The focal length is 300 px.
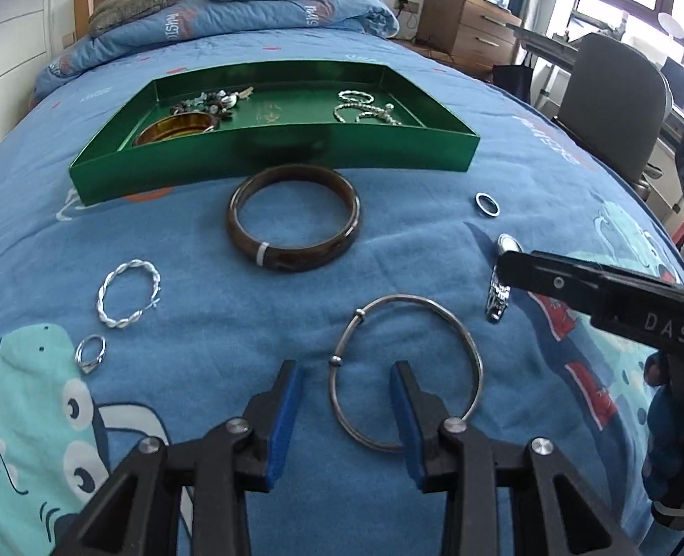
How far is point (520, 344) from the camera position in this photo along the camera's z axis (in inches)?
5.26

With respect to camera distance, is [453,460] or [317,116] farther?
[317,116]

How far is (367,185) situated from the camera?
189 mm

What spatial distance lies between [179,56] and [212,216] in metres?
0.72

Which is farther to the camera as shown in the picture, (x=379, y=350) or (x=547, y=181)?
(x=547, y=181)

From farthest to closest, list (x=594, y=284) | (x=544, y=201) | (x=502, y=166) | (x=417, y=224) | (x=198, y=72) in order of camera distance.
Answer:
1. (x=198, y=72)
2. (x=502, y=166)
3. (x=544, y=201)
4. (x=417, y=224)
5. (x=594, y=284)

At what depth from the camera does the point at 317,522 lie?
84 mm

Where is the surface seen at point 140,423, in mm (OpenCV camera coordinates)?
(-85, 59, 94)

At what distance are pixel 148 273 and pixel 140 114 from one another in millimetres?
234

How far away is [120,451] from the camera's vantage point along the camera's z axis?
0.278 ft

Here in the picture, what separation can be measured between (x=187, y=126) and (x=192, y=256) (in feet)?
0.51

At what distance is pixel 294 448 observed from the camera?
3.97 inches

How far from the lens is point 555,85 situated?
4.058 feet

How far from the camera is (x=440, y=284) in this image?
0.487 ft

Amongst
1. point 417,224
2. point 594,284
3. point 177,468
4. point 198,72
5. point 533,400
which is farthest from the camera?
point 198,72

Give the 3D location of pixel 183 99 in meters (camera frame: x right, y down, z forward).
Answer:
(-0.190, -0.215, 0.279)

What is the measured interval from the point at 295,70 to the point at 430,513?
42.1 cm

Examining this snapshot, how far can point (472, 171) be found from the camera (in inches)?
8.84

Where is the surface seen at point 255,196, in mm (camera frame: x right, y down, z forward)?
(-52, -49, 172)

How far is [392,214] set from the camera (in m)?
0.17

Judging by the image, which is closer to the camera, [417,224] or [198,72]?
[417,224]

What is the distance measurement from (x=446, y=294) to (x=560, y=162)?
33.1 cm

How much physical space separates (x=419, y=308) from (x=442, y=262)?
34 mm
